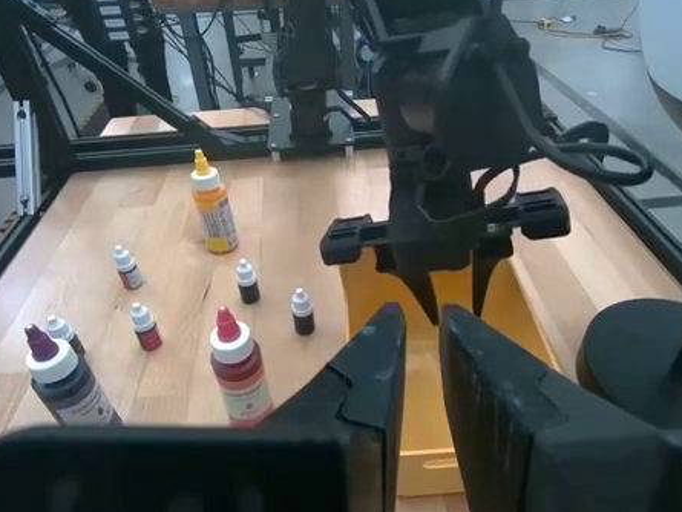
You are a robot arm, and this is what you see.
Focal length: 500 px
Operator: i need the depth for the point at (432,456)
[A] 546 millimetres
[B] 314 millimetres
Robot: [B]
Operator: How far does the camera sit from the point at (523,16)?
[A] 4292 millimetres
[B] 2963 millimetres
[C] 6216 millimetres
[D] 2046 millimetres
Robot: [A]
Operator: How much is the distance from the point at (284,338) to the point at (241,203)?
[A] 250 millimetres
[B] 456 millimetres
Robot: [A]
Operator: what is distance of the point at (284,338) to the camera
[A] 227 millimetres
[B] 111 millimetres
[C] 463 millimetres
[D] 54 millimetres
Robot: [C]
